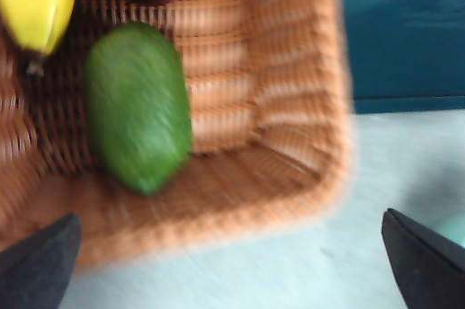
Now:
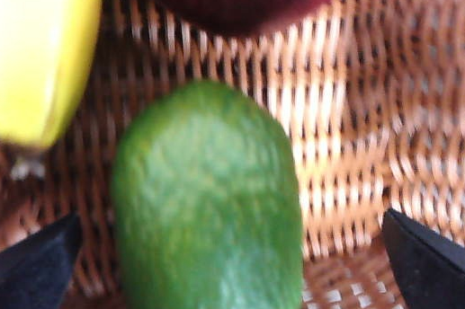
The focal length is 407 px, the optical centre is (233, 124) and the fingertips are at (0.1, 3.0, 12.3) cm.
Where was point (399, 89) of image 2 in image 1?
[250, 48]
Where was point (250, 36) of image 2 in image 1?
[160, 12]
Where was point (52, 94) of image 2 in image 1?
[52, 23]
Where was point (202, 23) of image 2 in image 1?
out of view
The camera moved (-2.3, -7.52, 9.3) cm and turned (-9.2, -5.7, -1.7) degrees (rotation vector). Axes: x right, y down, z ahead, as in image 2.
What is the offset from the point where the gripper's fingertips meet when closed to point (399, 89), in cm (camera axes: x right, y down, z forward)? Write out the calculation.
In image 1: (250, 48)
Lens distortion: small
Corrected for the turn = (250, 48) rotated by (9.2, 5.7, 1.7) degrees = (296, -22)
Parallax in y = -22 - 89 = -111 px
Pixels from centre = -22 - 124 = -146 px
Depth = (focal length * move down - pixels from centre * move ahead) / parallax = (407 * (-7.52) - (-146) * 9.3) / (-111) = (-3060.64 - (-1357.8)) / (-111) = -1702.84 / (-111) = 15.3 cm
Right of the camera = (x - centre x) * depth / focal length = (399 - 233) * 15.3 / 407 = 6.2 cm
Down from the camera = (y - centre y) * depth / focal length = (89 - 124) * 15.3 / 407 = -1.3 cm
From the fingertips = (right, down, depth) - fingertips = (6.2, -1.3, 15.3) - (0.1, 3.0, 12.3) = (6.1, -4.3, 3.0) cm
Is that point where the fingertips would close? no
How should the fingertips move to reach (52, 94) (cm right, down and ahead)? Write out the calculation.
In image 1: (52, 23)
Lens distortion: small
Corrected for the turn = (52, 23) rotated by (9.2, 5.7, 1.7) degrees = (94, -49)
Parallax in y = -49 - 94 = -143 px
Pixels from centre = -49 - 124 = -173 px
Depth = (focal length * move down - pixels from centre * move ahead) / parallax = (407 * (-7.52) - (-173) * 9.3) / (-143) = (-3060.64 - (-1608.9)) / (-143) = -1451.74 / (-143) = 10.2 cm
Right of the camera = (x - centre x) * depth / focal length = (52 - 233) * 10.2 / 407 = -4.5 cm
Down from the camera = (y - centre y) * depth / focal length = (94 - 124) * 10.2 / 407 = -0.8 cm
From the fingertips = (right, down, depth) - fingertips = (-4.5, -0.8, 10.2) - (0.1, 3.0, 12.3) = (-4.6, -3.8, -2.1) cm
Is that point where the fingertips would close? no
